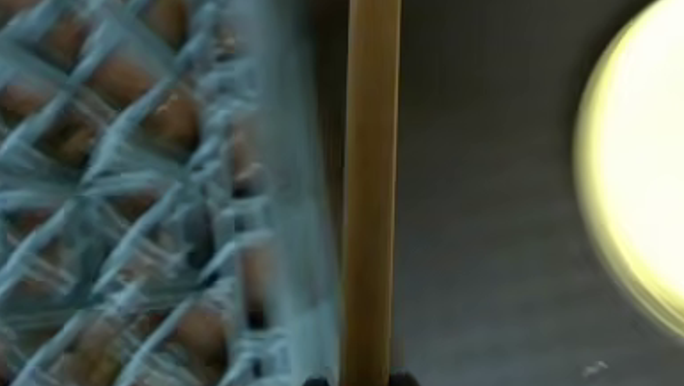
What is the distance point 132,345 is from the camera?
27.0 centimetres

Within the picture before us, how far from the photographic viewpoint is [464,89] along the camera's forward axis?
28.7cm

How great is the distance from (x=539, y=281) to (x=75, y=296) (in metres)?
0.220

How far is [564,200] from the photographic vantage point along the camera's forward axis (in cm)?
27.7

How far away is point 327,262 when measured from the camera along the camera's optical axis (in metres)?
0.270

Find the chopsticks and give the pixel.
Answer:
(372, 150)

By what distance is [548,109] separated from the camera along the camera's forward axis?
0.283 m

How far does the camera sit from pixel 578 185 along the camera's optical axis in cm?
27.7

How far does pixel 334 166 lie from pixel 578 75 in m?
0.129

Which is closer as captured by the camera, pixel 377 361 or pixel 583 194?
pixel 377 361

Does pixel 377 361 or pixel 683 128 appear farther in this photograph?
pixel 683 128

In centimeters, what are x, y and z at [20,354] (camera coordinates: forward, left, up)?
(27.4, 15.3, -7.7)

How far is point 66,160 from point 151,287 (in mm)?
76

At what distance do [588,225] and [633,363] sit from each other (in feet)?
0.222

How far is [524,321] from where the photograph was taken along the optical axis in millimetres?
270

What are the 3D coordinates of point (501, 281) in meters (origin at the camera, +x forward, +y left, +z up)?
(0.273, -0.076, -0.042)

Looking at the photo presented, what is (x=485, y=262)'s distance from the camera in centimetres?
27.5
